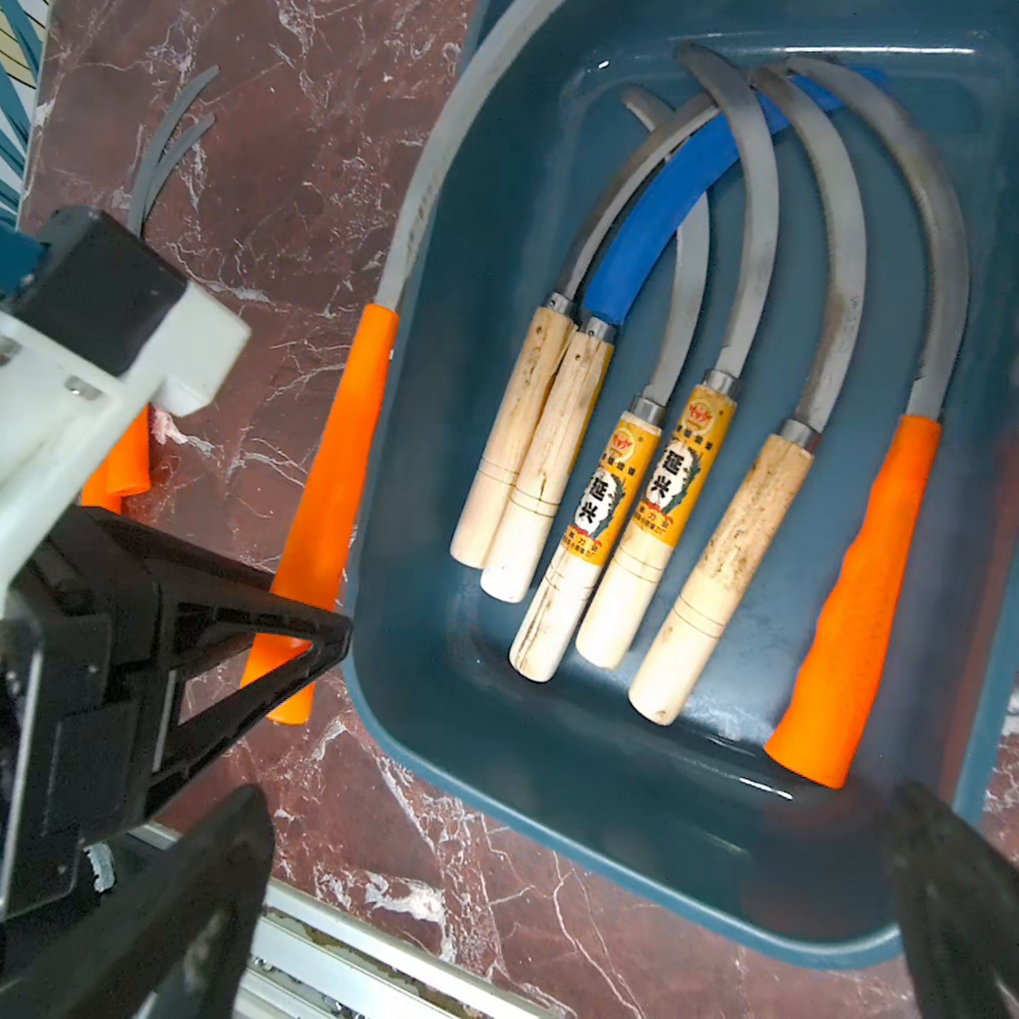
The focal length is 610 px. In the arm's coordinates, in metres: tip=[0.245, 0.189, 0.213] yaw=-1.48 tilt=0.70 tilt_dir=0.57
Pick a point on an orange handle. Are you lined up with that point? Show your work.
Orange handle: pixel (815, 740)
Spot straight below the gripper: (736, 650)
Error right in the image ~ 0.032 m
Error up in the image ~ -0.029 m
Image right, in the arm's axes = (cos(yaw), sin(yaw)) = (cos(-1.48), sin(-1.48)) = (0.091, -0.996)
Image up, in the arm's axes = (-sin(yaw), cos(yaw)) = (0.996, 0.091)
Move = error right * image right + error up * image up = 0.032 * (0.091, -0.996) + (-0.029) * (0.996, 0.091) = (-0.026, -0.035) m
New position = tip + move = (0.245, 0.189) + (-0.026, -0.035) = (0.219, 0.154) m
Length of the move = sqrt((-0.026)**2 + (-0.035)**2) = 0.044 m
Lined up (within 0.02 m)? 0.044 >= 0.02, so no
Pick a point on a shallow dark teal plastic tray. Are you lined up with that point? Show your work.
Shallow dark teal plastic tray: pixel (1003, 24)
Spot straight below the gripper: (736, 650)
Error right in the image ~ 0.116 m
Error up in the image ~ 0.238 m
Image right, in the arm's axes = (cos(yaw), sin(yaw)) = (cos(-1.48), sin(-1.48)) = (0.091, -0.996)
Image up, in the arm's axes = (-sin(yaw), cos(yaw)) = (0.996, 0.091)
Move = error right * image right + error up * image up = 0.116 * (0.091, -0.996) + 0.238 * (0.996, 0.091) = (0.248, -0.094) m
New position = tip + move = (0.245, 0.189) + (0.248, -0.094) = (0.493, 0.095) m
Length of the move = sqrt(0.248**2 + (-0.094)**2) = 0.265 m
Lined up (within 0.02 m)? 0.265 >= 0.02, so no
